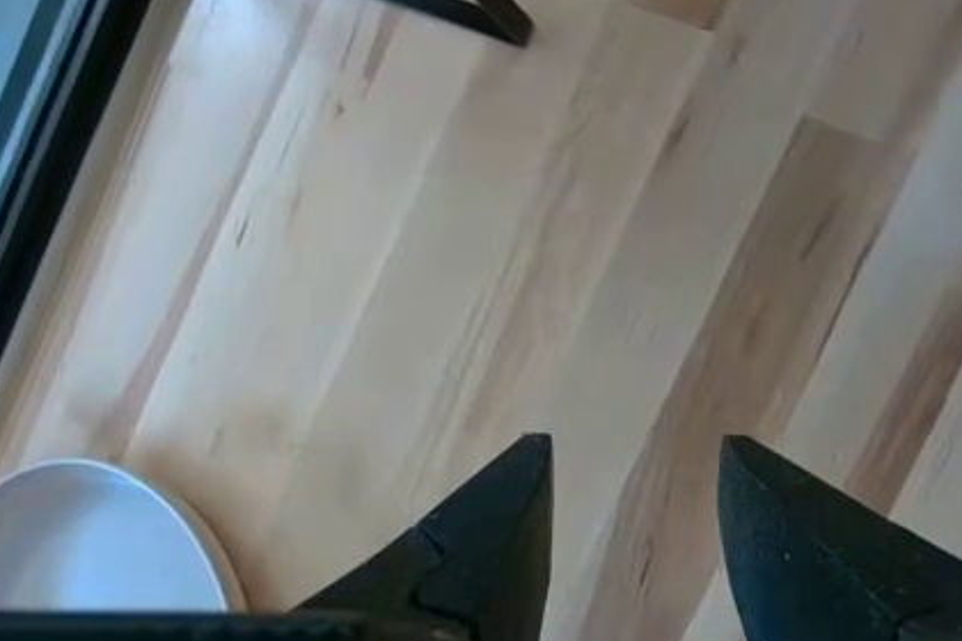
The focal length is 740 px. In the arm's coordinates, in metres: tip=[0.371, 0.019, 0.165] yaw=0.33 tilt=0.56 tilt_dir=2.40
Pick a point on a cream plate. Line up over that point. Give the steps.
Cream plate: at (69, 545)
Spot straight below the gripper: (742, 451)
Error right in the image ≈ -0.322 m
Error up in the image ≈ -0.046 m
Image right, in the arm's axes = (cos(yaw), sin(yaw)) = (cos(0.33), sin(0.33)) = (0.946, 0.324)
Image up, in the arm's axes = (-sin(yaw), cos(yaw)) = (-0.324, 0.946)
Move = error right × image right + error up × image up = -0.322 × (0.946, 0.324) + (-0.046) × (-0.324, 0.946) = (-0.290, -0.148) m
Goal = tip + move = (0.371, 0.019) + (-0.290, -0.148) = (0.081, -0.129) m
Length of the move = √((-0.290)² + (-0.148)²) = 0.326 m
Lined up to begin with (within 0.02 m)? 0.326 ≥ 0.02, so no
